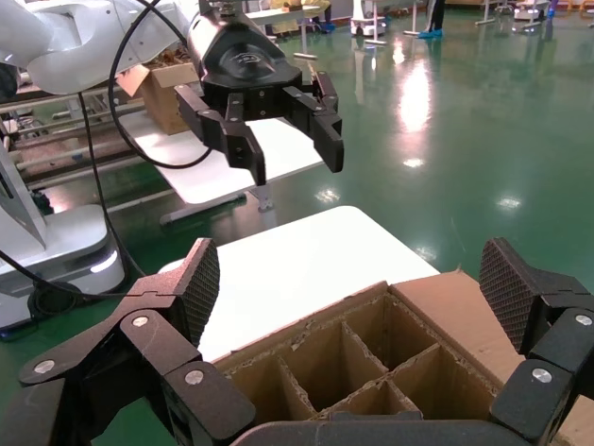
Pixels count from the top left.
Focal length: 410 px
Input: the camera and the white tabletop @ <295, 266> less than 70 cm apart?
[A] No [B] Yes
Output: A
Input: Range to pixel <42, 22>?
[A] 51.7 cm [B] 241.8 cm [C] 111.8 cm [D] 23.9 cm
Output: A
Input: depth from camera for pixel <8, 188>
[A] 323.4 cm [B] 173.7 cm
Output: B
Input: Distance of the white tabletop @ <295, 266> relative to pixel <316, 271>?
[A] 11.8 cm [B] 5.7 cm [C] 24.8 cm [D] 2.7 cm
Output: B
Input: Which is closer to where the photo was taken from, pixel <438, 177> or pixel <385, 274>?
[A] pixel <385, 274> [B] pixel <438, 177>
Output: A
